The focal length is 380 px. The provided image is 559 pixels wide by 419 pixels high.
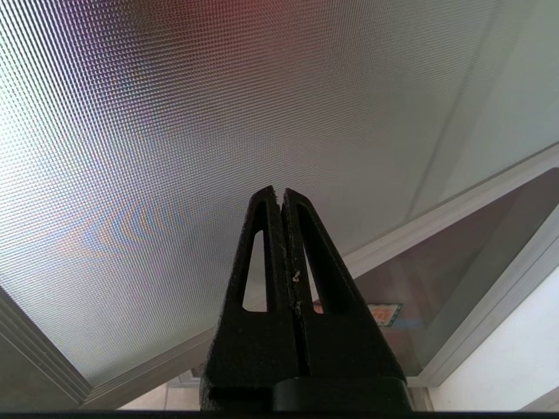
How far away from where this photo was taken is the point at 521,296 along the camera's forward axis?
0.677 m

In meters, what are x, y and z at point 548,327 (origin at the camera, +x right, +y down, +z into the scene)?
(0.435, 0.193, 0.642)

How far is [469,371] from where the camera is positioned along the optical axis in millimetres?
864

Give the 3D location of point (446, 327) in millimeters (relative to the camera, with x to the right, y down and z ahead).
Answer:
(326, 232, 760)

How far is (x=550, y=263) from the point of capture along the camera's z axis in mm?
607

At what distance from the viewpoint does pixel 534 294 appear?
669 millimetres

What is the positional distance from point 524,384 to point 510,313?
0.398 feet

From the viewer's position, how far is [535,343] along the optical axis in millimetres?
671

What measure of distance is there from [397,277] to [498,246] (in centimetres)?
14.9

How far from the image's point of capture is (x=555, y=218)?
530 millimetres

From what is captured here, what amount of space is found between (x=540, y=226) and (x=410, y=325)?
11.95 inches

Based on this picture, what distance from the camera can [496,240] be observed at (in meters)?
0.562

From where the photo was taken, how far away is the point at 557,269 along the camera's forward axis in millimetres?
618

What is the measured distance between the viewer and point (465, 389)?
0.884m

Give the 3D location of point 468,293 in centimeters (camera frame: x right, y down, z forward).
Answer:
(32.0, 14.3, 66.5)
